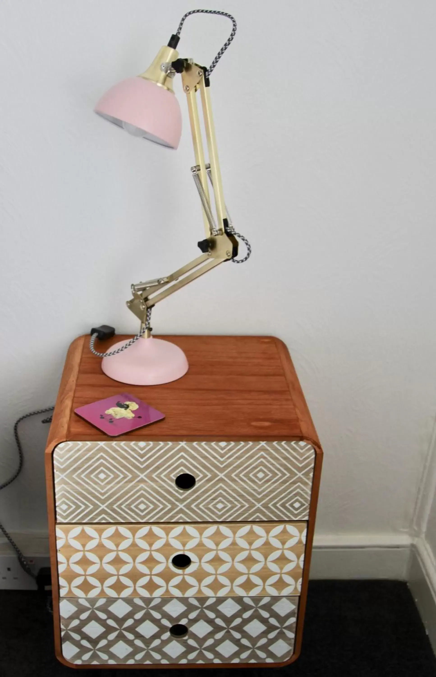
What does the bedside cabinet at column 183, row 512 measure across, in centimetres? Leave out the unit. 41
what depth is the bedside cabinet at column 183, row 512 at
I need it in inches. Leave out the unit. 59
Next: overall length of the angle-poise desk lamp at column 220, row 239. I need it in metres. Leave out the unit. 0.54
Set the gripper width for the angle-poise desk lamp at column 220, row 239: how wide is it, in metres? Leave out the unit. 0.23
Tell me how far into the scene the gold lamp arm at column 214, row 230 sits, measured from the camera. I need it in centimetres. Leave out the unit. 149
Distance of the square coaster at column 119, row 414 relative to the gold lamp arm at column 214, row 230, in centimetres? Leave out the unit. 30
